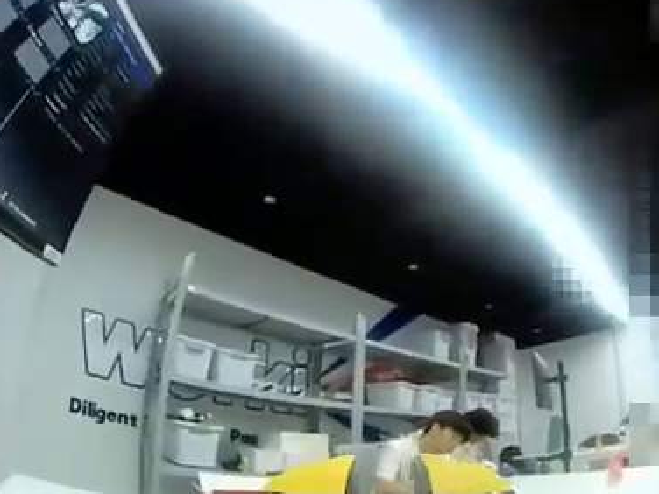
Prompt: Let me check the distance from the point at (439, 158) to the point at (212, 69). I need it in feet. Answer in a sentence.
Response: The distance is about 5 feet.

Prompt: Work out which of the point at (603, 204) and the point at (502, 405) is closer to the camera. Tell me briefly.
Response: The point at (603, 204), I think.

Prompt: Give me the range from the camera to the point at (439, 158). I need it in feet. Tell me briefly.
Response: 8 feet from the camera.

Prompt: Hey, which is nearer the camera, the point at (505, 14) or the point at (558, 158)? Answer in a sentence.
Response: Pretty sure it's the point at (505, 14).

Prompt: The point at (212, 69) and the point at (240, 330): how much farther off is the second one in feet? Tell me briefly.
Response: 4 feet, approximately.

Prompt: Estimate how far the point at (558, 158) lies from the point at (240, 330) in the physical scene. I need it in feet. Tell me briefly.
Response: Around 9 feet.

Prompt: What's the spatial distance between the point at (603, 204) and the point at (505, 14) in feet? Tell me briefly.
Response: ~6 feet

